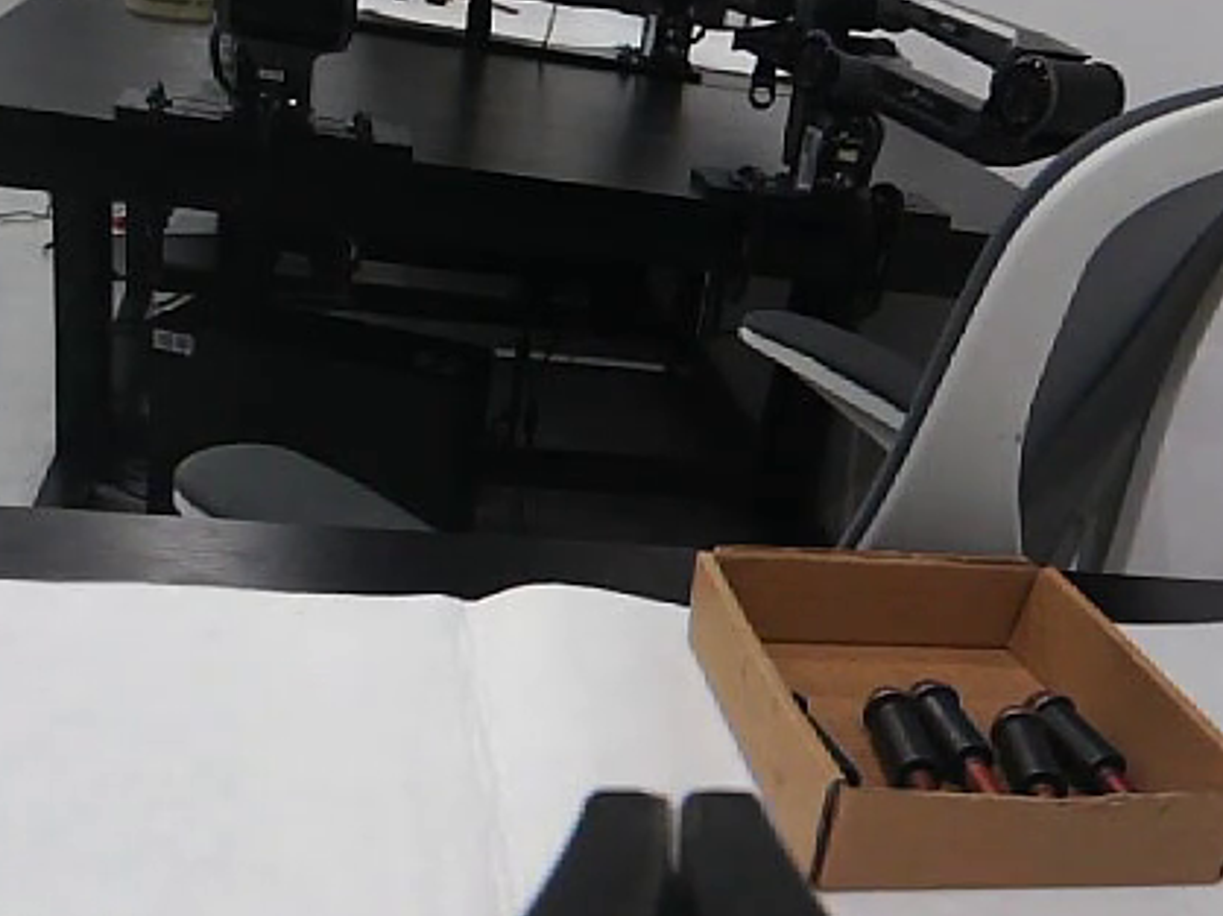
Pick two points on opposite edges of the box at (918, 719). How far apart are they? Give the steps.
Real size ≈ 16.6 cm
Edge pixels: (729, 719), (1209, 719)
Apparent size = 1209 - 729 = 480 px
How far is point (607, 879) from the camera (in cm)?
9.7
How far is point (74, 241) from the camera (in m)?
1.893
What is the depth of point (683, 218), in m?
1.305
